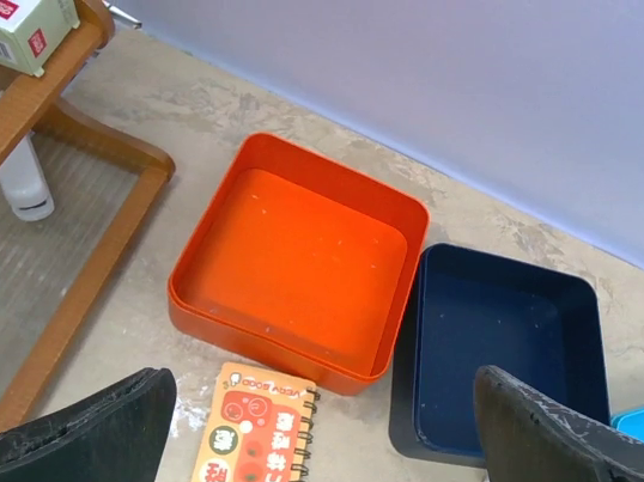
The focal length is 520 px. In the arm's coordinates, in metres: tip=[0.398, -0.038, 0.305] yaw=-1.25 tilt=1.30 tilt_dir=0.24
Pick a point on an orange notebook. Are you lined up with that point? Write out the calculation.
Orange notebook: pixel (250, 471)
Spot straight below the gripper: (234, 481)
Gap right in the picture ≈ 0.012 m
Gap up in the picture ≈ 0.007 m
Picture right, in the arm's axes = (cos(yaw), sin(yaw)) = (cos(-1.25), sin(-1.25)) = (0.315, -0.949)
Picture up, in the arm's axes = (-sin(yaw), cos(yaw)) = (0.949, 0.315)
Move = gap right * picture right + gap up * picture up = 0.012 * (0.315, -0.949) + 0.007 * (0.949, 0.315) = (0.010, -0.009) m
Goal = tip + move = (0.398, -0.038) + (0.010, -0.009) = (0.408, -0.047) m
Distance to move = sqrt(0.010^2 + (-0.009)^2) = 0.013 m
Lined up (within 0.02 m)? 0.013 < 0.02, so yes
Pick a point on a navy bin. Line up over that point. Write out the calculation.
Navy bin: pixel (500, 311)
Spot straight below the gripper: (234, 481)
Gap right in the picture ≈ 0.252 m
Gap up in the picture ≈ 0.172 m
Picture right, in the arm's axes = (cos(yaw), sin(yaw)) = (cos(-1.25), sin(-1.25)) = (0.315, -0.949)
Picture up, in the arm's axes = (-sin(yaw), cos(yaw)) = (0.949, 0.315)
Move = gap right * picture right + gap up * picture up = 0.252 * (0.315, -0.949) + 0.172 * (0.949, 0.315) = (0.243, -0.185) m
Goal = tip + move = (0.398, -0.038) + (0.243, -0.185) = (0.641, -0.223) m
Distance to move = sqrt(0.243^2 + (-0.185)^2) = 0.305 m
Lined up before the move (within 0.02 m)? 0.305 >= 0.02, so no
